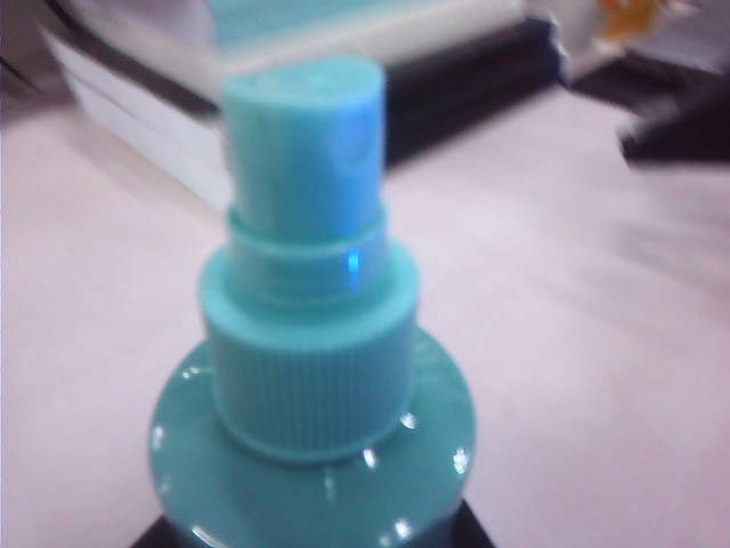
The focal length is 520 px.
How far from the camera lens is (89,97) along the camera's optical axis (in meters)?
0.31

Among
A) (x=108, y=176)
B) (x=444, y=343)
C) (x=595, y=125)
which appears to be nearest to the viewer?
(x=444, y=343)

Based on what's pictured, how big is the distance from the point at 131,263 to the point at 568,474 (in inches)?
7.37

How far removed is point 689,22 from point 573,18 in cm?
12.0

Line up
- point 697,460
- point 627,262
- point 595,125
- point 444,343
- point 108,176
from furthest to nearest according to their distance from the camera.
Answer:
point 595,125
point 108,176
point 627,262
point 444,343
point 697,460

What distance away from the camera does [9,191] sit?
265mm

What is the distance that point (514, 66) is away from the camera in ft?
1.21

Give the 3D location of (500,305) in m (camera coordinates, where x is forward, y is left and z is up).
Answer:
(0.206, -0.050, -0.012)

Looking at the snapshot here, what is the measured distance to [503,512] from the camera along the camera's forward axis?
14.4 cm

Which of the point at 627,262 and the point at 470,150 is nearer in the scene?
the point at 627,262

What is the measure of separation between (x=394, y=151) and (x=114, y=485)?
219mm

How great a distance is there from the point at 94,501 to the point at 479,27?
0.34 meters

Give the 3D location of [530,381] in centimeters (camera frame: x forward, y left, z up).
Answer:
(17.8, -5.3, -3.6)

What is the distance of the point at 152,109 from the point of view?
25.5 centimetres

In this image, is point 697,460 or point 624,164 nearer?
point 697,460

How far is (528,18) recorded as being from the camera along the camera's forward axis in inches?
14.98

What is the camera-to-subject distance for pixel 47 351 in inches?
7.31

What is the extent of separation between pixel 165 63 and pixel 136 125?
0.05 metres

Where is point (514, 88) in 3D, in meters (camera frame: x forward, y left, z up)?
(0.371, -0.100, 0.133)

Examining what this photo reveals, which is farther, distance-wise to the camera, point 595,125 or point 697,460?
point 595,125

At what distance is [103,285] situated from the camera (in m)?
0.21

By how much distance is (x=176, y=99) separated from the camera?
244 mm

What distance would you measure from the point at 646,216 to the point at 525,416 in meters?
0.14
